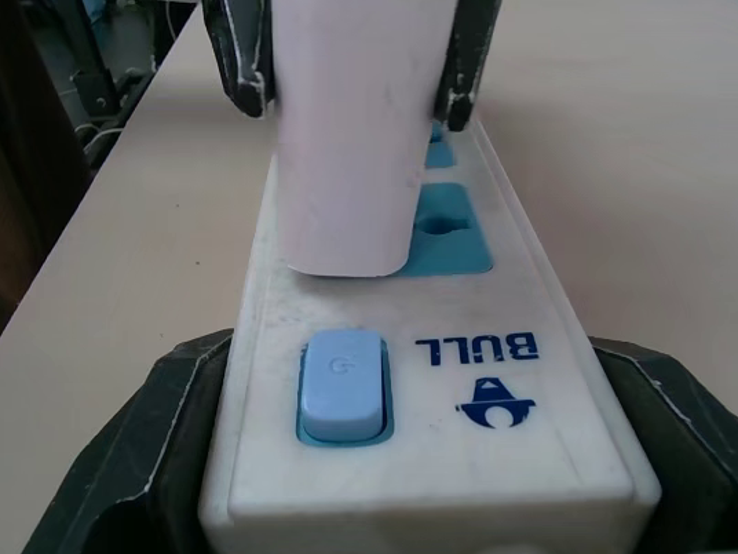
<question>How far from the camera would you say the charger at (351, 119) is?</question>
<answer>around 75 millimeters</answer>
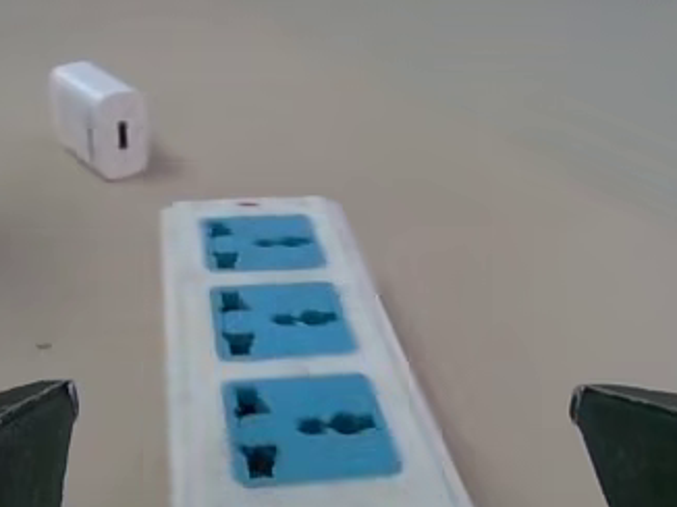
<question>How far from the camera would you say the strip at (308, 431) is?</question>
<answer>around 177 millimeters</answer>
